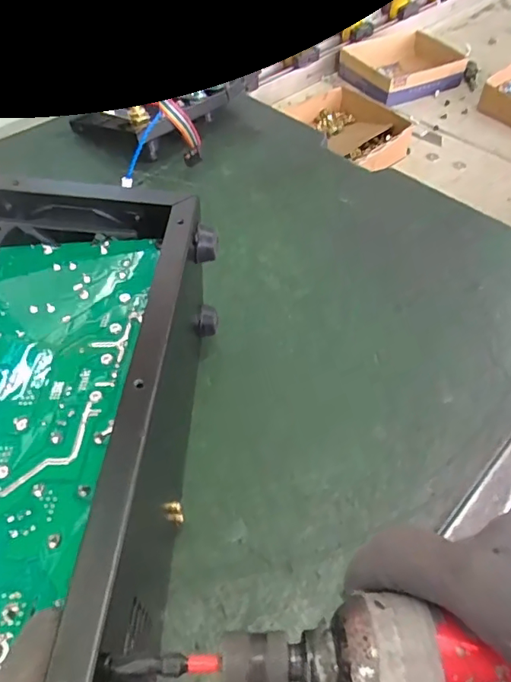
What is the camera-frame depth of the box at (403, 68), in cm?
85.0
